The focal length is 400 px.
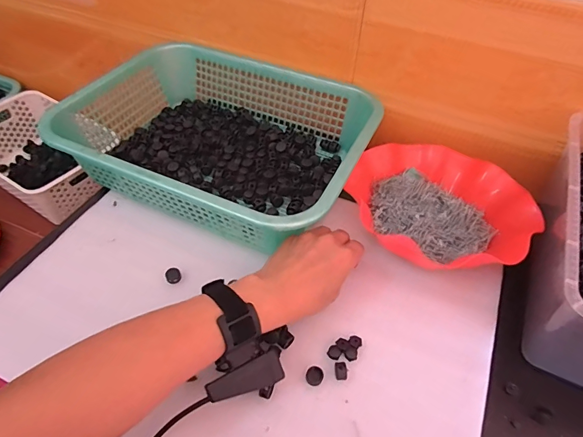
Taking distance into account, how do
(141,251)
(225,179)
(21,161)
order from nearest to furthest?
(141,251) < (225,179) < (21,161)

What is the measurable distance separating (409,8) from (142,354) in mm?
502

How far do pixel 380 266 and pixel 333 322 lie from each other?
9.1cm

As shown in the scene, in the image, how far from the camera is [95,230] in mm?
510

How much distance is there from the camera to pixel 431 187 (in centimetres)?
53.8

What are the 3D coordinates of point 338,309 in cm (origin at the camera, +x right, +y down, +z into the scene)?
(5.2, 10.1, 43.7)

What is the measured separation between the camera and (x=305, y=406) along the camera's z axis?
1.246 ft

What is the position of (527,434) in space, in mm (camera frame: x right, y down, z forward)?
(225, 206, 377)

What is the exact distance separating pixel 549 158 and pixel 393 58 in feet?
0.80

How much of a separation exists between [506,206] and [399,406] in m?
0.29

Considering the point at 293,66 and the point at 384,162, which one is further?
the point at 293,66

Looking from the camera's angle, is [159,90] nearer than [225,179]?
No

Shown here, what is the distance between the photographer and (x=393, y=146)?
1.866 feet

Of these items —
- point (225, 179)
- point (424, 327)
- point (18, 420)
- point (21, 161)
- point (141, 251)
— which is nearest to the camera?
point (18, 420)

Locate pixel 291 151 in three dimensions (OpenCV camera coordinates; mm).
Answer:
(0, -102, 599)

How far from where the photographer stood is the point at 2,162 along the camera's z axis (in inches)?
35.63

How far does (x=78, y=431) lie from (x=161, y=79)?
551 mm

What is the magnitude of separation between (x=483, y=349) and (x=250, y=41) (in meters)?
0.54

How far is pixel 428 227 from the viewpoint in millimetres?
474

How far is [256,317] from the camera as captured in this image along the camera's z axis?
354 mm

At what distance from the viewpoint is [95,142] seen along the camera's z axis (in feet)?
1.88

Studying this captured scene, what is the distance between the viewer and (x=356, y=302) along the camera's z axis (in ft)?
1.45
